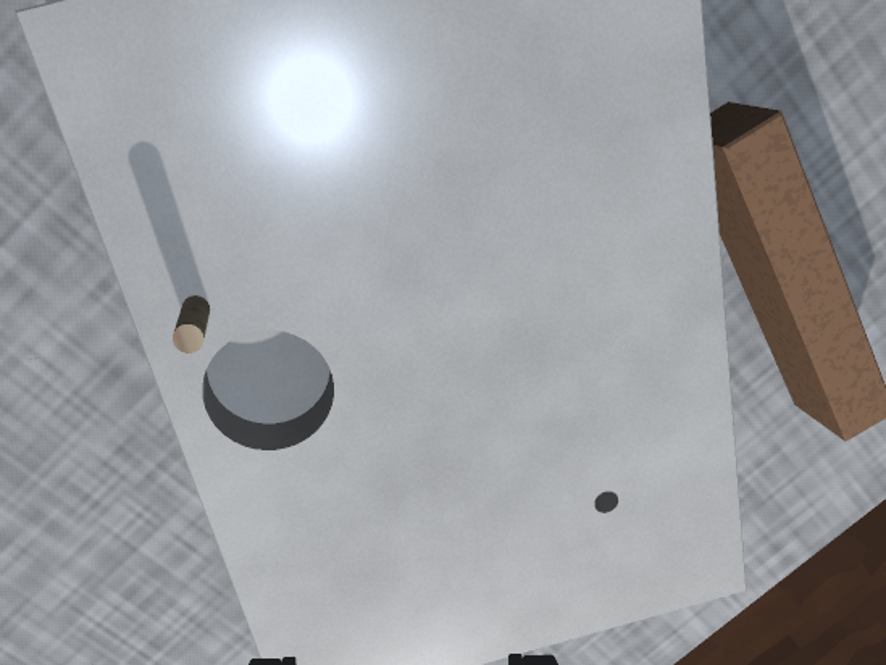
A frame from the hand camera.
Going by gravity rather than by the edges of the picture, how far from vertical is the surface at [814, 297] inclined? approximately 90 deg
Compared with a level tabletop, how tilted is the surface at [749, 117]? approximately 90 deg
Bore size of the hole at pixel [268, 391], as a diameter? approximately 0.03 metres
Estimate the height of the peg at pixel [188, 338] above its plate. approximately 0.02 metres
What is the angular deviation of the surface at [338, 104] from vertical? approximately 90 deg
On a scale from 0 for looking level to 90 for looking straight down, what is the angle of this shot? approximately 68 deg
